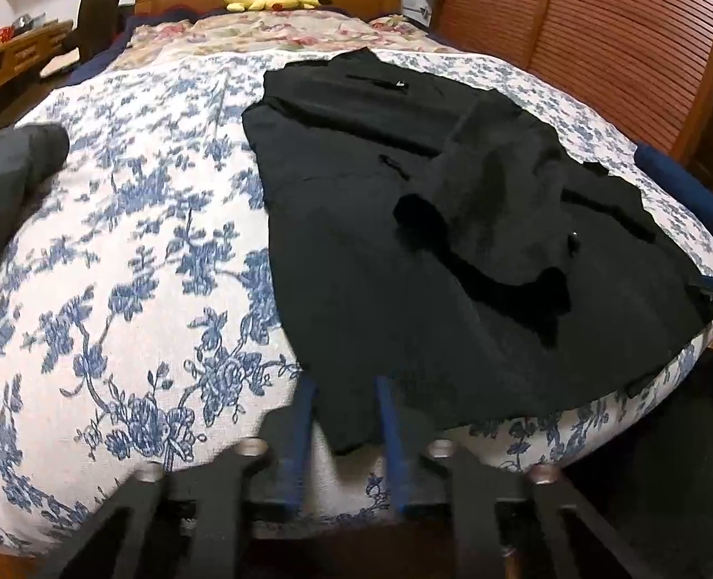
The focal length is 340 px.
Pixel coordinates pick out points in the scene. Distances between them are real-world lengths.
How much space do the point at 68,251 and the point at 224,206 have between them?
0.372 ft

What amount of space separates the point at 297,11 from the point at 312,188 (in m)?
1.597

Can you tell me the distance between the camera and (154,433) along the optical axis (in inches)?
3.87

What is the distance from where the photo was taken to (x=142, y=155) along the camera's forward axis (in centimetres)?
26.6

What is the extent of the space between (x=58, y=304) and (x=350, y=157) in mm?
236

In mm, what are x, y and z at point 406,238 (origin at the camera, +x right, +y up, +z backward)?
(26, 27, -176)

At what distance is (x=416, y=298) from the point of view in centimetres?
15.3

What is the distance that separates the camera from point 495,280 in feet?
0.542

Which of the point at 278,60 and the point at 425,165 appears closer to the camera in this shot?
the point at 425,165

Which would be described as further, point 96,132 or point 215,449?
point 96,132

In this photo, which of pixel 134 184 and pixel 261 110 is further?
pixel 261 110

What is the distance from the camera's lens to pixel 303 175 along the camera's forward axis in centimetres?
23.5

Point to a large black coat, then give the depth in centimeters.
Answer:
[411,239], 17.6 centimeters

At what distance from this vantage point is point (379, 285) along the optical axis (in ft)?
0.508

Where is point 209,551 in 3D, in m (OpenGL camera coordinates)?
(-0.026, -0.047, -0.044)

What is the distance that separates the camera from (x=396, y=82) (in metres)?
0.475

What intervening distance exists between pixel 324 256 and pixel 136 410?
110 mm

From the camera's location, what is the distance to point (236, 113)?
344mm
